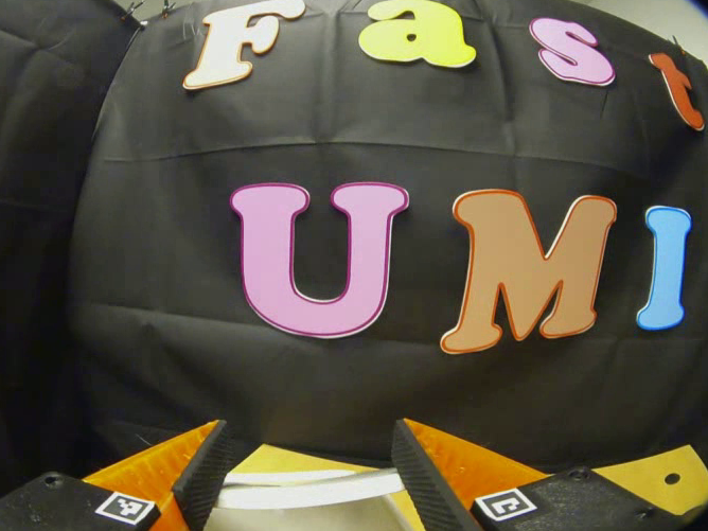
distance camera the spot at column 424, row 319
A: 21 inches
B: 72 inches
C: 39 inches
A
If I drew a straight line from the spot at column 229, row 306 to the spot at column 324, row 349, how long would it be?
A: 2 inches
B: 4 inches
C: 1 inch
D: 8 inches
D
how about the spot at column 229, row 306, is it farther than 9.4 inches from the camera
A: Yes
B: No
A
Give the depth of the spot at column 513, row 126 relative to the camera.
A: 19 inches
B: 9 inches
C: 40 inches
A
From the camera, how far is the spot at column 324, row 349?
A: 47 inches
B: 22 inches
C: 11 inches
B
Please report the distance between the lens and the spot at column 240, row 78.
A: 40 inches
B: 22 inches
B
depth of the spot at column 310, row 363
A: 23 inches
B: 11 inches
A
